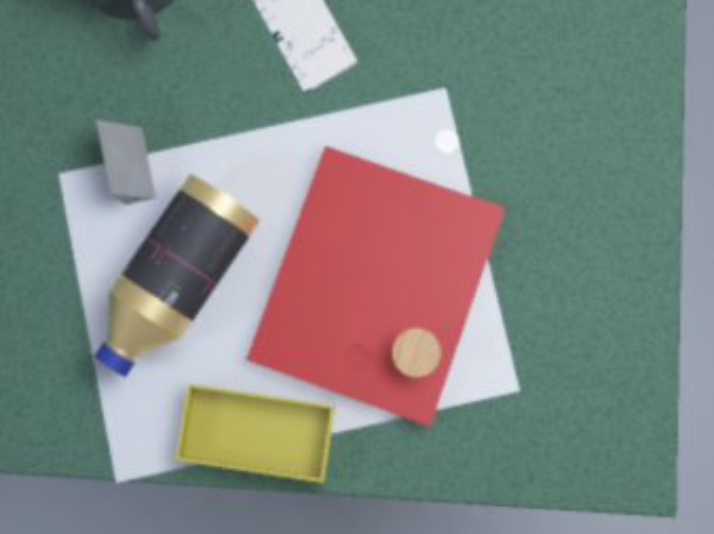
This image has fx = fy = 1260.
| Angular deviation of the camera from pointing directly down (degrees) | 6° |
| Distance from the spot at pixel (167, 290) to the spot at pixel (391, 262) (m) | 0.18 m |
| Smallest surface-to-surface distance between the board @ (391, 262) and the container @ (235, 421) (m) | 0.01 m |
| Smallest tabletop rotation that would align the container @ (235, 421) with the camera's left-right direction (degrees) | 8° |
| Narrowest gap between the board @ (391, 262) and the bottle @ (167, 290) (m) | 0.03 m |
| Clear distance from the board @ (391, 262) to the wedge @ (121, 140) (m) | 0.12 m |
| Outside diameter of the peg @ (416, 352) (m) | 0.04 m |
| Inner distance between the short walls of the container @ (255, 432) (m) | 0.11 m |
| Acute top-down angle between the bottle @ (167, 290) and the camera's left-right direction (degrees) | 57° |
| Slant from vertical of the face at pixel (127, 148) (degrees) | 26° |
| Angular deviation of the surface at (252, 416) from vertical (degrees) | 90° |
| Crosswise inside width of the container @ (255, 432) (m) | 0.05 m |
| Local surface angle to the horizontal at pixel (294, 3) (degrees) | 15° |
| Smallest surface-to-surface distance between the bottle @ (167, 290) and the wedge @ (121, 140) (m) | 0.03 m |
